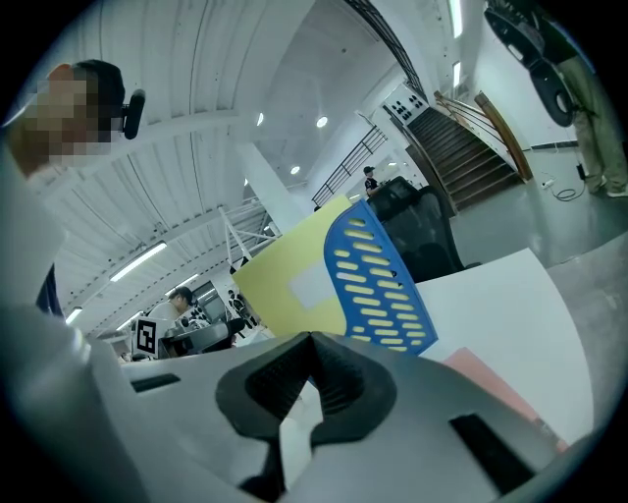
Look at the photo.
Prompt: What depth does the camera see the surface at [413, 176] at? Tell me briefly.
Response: About 4.27 m.

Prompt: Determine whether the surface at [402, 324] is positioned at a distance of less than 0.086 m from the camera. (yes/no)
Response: No.

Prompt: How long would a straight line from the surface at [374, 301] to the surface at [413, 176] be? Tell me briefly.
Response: I get 6.00 m.

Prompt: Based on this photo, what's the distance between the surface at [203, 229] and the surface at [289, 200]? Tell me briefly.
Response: Around 2.49 m, point to point.

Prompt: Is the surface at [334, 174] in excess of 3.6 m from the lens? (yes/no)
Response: Yes.

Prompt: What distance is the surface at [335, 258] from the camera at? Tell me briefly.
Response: Estimated at 0.22 m.

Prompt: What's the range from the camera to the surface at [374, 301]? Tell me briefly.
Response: Close to 0.22 m.

